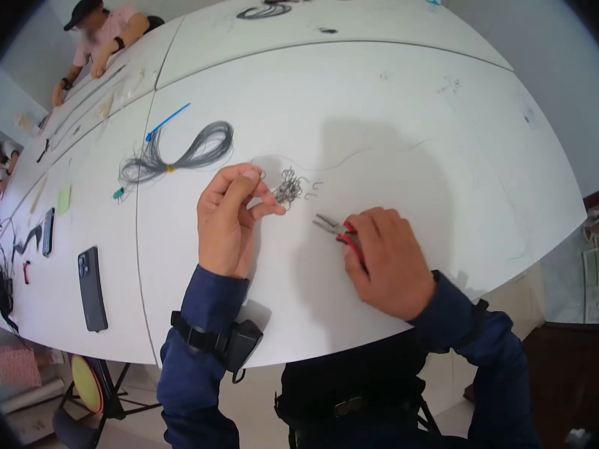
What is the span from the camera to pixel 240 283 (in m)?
0.251

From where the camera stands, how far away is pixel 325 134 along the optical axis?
1.116ft

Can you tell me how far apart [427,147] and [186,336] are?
44.9 cm

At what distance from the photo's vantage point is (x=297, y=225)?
0.991ft

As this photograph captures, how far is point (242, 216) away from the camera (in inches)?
10.46

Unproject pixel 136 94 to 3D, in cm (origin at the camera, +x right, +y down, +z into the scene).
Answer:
(-42.2, -34.3, 41.0)

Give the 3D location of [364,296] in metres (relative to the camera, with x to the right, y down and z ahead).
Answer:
(0.073, 0.079, 0.239)

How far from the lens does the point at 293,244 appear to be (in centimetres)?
29.5

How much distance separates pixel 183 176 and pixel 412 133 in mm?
392

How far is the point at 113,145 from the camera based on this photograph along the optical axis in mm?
382

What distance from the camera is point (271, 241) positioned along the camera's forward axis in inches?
11.86

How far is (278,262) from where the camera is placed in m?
0.293

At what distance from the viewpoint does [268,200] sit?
245 mm

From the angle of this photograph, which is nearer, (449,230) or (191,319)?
(191,319)

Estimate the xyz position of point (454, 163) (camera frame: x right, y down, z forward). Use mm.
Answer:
(266, -109, 322)

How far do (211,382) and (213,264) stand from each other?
158mm

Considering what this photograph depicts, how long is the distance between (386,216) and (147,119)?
508 mm

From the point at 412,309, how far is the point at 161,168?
0.430m

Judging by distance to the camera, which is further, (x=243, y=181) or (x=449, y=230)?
(x=449, y=230)

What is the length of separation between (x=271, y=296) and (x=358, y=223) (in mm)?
140
